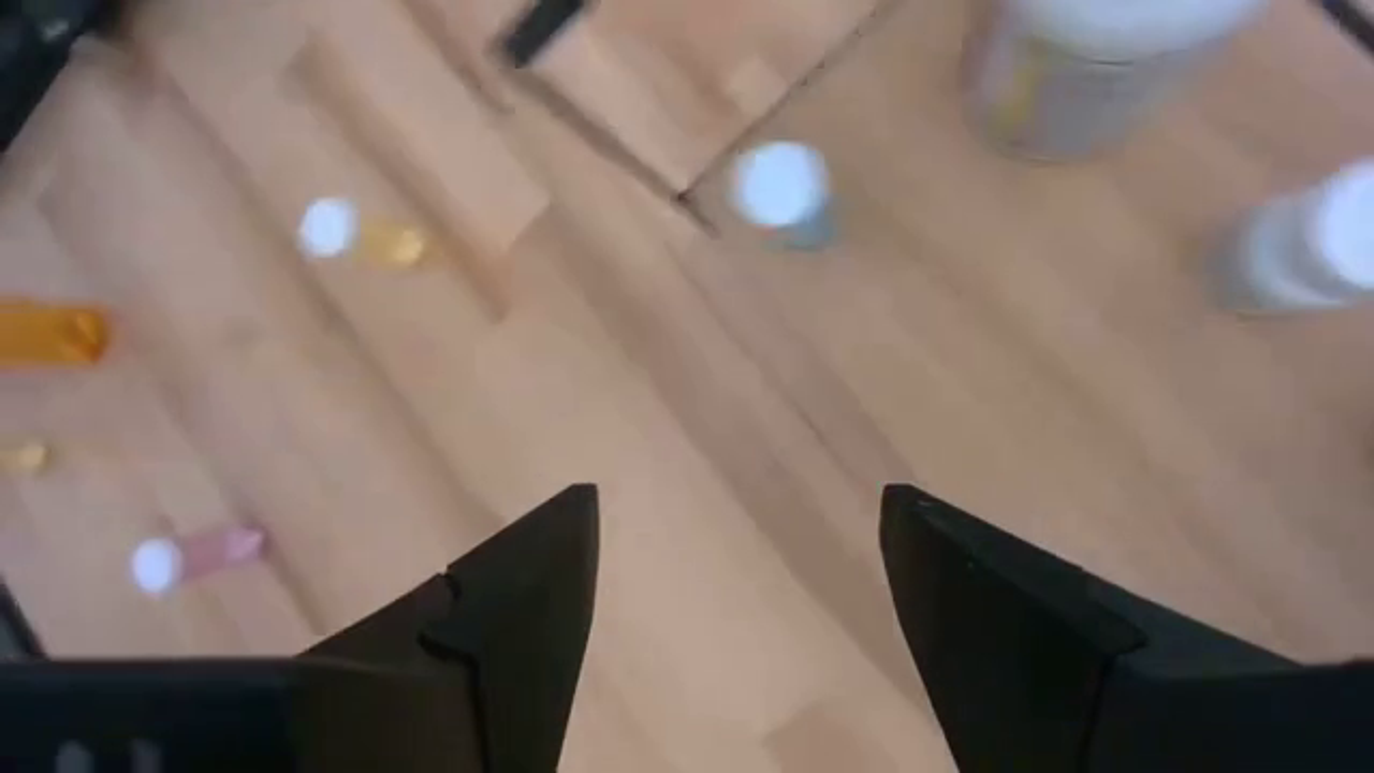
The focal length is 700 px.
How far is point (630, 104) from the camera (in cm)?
33.9
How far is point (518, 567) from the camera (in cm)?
7.5
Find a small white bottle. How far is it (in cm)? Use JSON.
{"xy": [1295, 260], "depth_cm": 18.8}
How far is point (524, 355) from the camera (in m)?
0.360
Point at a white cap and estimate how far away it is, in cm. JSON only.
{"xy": [780, 170], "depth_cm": 21.7}
